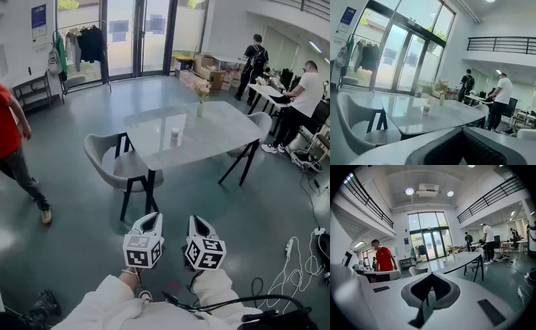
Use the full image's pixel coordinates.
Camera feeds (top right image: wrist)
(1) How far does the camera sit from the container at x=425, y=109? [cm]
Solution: Approximately 79.5 cm.
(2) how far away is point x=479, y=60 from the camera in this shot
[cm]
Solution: Approximately 431.4 cm.
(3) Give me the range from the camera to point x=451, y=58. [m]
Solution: Approximately 4.663 m.
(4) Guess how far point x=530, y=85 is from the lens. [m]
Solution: Approximately 4.759 m.
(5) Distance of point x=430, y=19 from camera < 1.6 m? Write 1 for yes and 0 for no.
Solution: 0
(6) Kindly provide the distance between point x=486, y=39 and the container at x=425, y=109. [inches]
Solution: Approximately 194.6 in.
